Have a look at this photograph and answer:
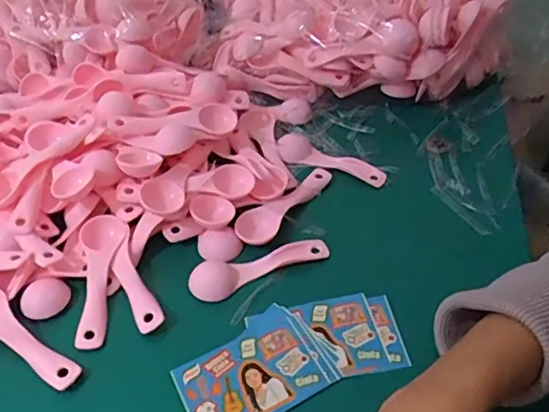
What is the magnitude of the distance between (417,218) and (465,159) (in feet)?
0.28

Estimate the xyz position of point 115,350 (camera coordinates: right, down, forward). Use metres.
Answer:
(-0.113, 0.102, 0.392)

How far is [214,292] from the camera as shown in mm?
422

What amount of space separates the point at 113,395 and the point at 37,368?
0.06 m

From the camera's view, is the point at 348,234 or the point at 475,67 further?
the point at 475,67

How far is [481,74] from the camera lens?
23.23 inches

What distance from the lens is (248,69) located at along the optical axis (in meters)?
0.58

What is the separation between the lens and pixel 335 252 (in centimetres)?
44.7

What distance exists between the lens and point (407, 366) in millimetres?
373

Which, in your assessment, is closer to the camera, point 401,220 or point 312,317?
point 312,317

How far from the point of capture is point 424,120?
54.8 cm

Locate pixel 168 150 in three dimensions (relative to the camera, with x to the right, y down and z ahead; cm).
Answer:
(-8.8, -4.6, 46.1)

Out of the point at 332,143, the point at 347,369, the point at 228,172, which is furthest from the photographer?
the point at 332,143

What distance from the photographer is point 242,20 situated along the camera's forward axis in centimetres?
59.7

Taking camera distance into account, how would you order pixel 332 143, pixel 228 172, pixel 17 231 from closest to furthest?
pixel 17 231, pixel 228 172, pixel 332 143

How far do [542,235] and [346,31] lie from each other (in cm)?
93.5

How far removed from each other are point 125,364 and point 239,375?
0.265 feet

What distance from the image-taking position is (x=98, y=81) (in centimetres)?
52.2

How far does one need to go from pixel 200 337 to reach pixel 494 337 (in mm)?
200

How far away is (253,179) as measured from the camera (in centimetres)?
46.5

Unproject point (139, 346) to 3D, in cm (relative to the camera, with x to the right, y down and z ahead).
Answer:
(-9.6, 9.9, 39.3)

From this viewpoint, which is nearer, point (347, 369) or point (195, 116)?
point (347, 369)

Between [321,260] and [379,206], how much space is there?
7.6 centimetres
